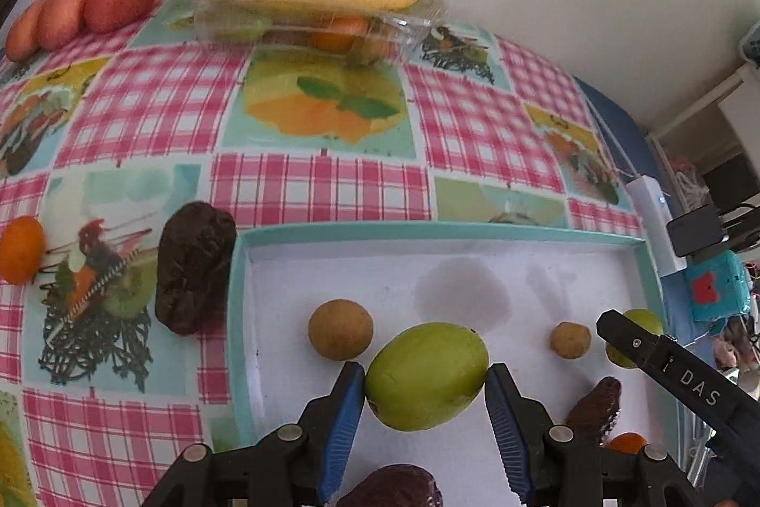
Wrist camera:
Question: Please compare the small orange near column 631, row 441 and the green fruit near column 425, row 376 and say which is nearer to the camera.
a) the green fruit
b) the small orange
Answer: a) the green fruit

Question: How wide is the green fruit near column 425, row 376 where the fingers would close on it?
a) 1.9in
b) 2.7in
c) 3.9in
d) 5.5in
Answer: a) 1.9in

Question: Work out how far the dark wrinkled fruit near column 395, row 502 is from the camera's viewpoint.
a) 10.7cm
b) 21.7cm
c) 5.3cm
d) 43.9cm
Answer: a) 10.7cm

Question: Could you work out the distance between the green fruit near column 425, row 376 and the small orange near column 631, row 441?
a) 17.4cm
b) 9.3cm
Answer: a) 17.4cm

